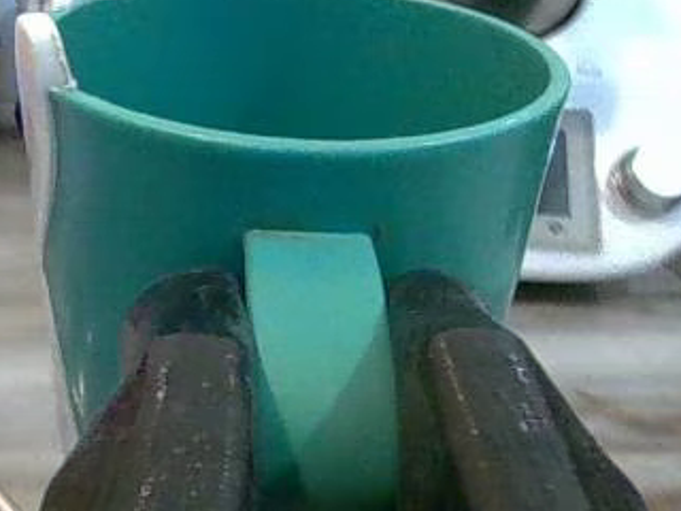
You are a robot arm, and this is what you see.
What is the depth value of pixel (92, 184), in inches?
about 4.1 inches
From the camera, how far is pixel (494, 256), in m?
about 0.122 metres
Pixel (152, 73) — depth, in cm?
about 15.9 centimetres
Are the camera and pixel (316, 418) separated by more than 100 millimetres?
no
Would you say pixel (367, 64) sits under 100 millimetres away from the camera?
no
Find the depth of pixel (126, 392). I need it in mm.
about 70 millimetres
